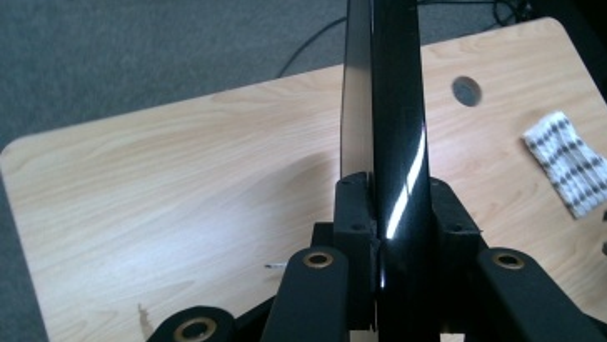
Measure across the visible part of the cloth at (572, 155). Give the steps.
Physical span ~ 14.5 cm
Endpoints: (546, 115), (603, 201)
Span in pixels = sqrt((603 - 546)**2 + (201 - 115)**2) = 103 px
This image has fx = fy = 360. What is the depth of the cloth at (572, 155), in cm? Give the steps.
Distance from the camera = focal length * physical span / span in pixels = 360 * 14.5 / 103 = 50.7 cm
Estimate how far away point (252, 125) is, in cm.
42.5
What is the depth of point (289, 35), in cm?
123.2
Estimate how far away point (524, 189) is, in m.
0.51
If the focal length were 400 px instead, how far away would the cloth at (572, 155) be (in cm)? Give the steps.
Distance from the camera = focal length * physical span / span in pixels = 400 * 14.5 / 103 = 56.3 cm
